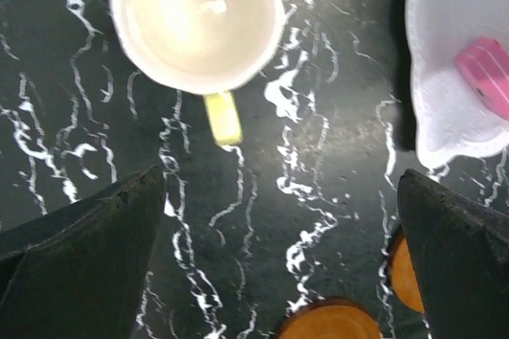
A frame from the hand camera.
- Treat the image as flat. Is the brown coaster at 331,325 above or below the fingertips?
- In the image, the brown coaster at 331,325 is below the fingertips.
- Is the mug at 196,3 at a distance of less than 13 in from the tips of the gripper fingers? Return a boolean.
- True
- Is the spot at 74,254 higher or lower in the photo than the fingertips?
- The spot at 74,254 is lower in the photo.
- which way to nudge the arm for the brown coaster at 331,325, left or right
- Right, no doubt.
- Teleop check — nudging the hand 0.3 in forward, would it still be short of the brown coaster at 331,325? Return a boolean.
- True
